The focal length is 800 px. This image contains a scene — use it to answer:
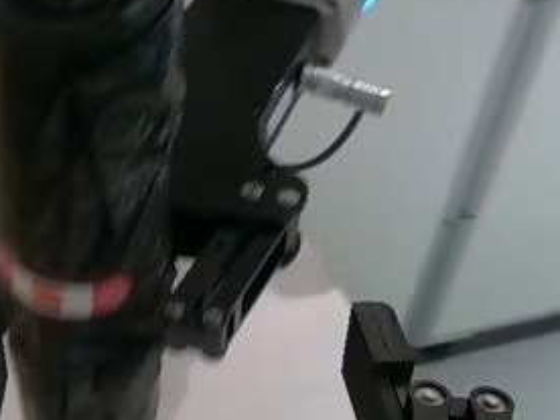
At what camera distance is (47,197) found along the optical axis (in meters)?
0.142

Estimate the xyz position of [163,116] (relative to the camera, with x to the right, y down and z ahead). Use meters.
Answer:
(-0.021, -0.016, 0.141)

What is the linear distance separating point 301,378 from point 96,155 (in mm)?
349

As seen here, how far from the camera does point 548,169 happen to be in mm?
1431

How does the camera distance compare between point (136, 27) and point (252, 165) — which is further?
point (252, 165)

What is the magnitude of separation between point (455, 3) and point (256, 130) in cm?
91.1

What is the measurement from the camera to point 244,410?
0.439 m

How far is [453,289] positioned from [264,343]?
44.73 inches

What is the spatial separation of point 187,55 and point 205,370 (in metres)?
0.253

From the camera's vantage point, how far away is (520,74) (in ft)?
3.883

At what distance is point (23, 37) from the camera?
0.118m

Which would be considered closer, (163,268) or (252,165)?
(163,268)

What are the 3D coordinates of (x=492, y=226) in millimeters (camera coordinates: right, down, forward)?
(366, 31, 1479)

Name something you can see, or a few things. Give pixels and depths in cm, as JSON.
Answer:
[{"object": "garbage bag", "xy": [76, 163], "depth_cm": 13.6}]

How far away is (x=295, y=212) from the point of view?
0.694ft

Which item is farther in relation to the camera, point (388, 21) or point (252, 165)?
point (388, 21)

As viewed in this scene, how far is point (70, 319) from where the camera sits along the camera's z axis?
0.548 feet

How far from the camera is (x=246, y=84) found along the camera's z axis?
0.777 ft
